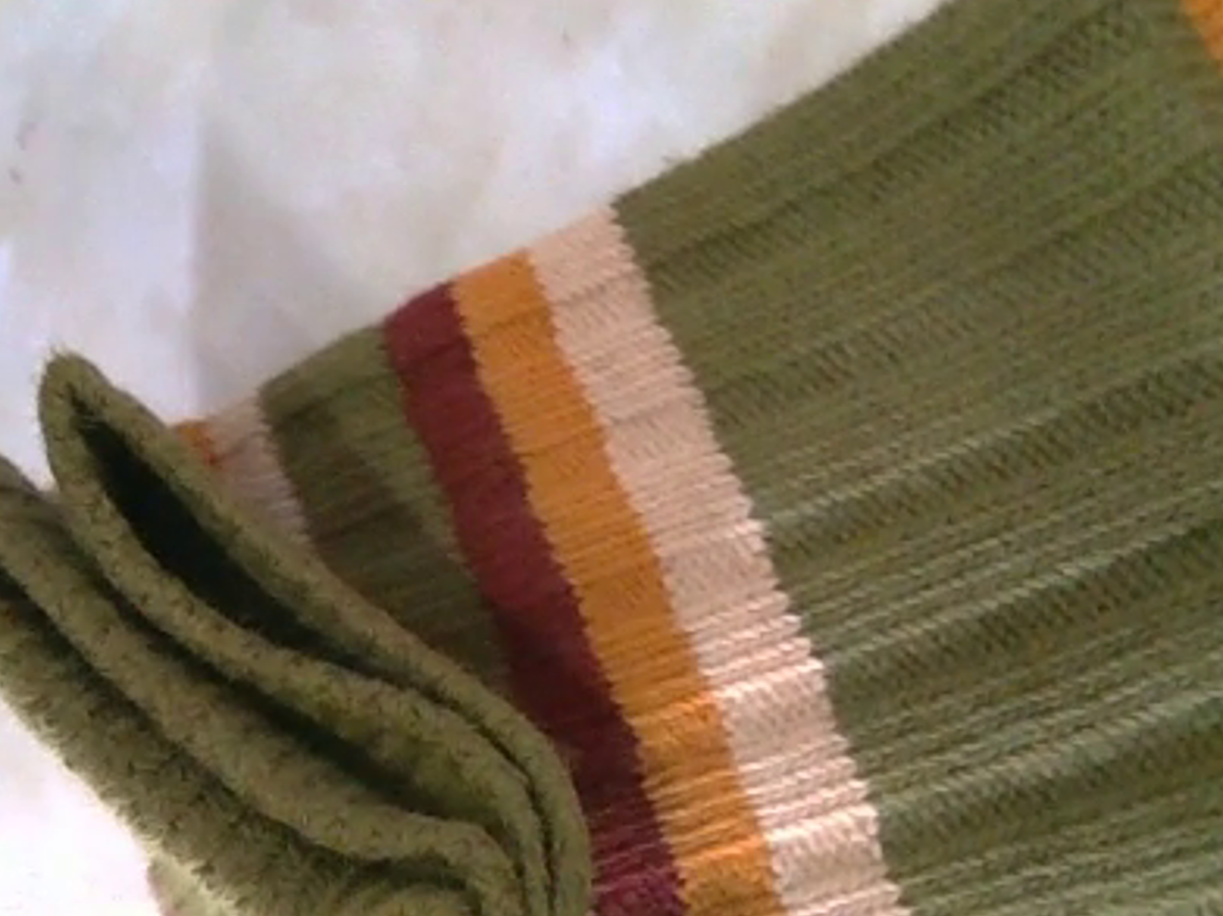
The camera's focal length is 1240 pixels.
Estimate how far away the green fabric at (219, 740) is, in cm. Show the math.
Physical size ≈ 2.5 cm
Endpoints: (144, 833), (344, 589)
Size in pixels = sqrt((344 - 144)^2 + (833 - 589)^2) = 315 px
Depth = focal length * physical size / size in pixels = 1240 * 2.5 / 315 = 9.8 cm
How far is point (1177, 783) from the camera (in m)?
0.090
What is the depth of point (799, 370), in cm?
10.5
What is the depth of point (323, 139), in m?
0.148
